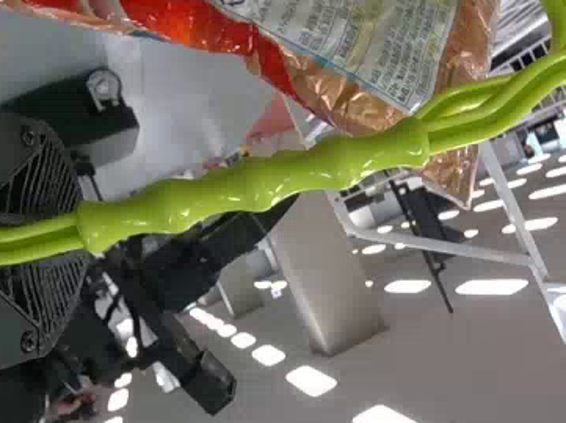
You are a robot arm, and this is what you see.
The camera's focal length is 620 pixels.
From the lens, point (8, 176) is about 6 inches away.
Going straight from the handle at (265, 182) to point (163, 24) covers 5 inches.
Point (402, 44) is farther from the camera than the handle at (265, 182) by 3 inches.
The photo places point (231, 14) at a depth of 9 inches.
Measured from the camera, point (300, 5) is 9 inches away.
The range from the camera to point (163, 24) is 9 inches.
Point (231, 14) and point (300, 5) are 1 inch apart.
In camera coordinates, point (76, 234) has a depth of 6 inches.
